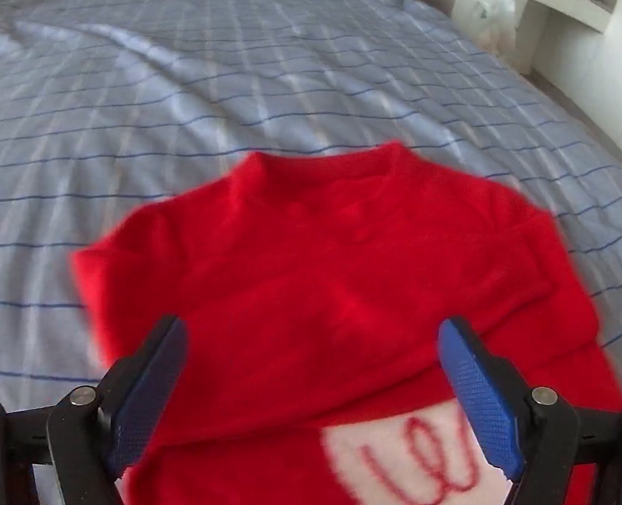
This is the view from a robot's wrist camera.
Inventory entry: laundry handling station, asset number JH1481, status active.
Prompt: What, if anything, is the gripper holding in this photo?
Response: The gripper is open and does not appear to be holding anything.

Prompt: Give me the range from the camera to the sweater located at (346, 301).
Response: 24.0 cm

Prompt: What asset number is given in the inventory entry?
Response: The asset number given is JH1481.

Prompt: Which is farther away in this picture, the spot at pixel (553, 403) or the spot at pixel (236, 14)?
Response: The spot at pixel (236, 14)

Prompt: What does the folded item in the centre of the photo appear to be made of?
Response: It appears to be made of a soft, fleece-like or knitted fabric.

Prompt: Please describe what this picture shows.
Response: The picture shows a folded red sweater with a white patch bearing red lettering, lying on a bluish-grey checked bed cover beneath the two open, blue-padded jaws of a gripper.

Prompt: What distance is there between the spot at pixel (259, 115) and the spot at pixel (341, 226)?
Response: 16.4 cm

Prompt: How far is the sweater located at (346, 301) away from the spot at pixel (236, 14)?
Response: 61.2 cm

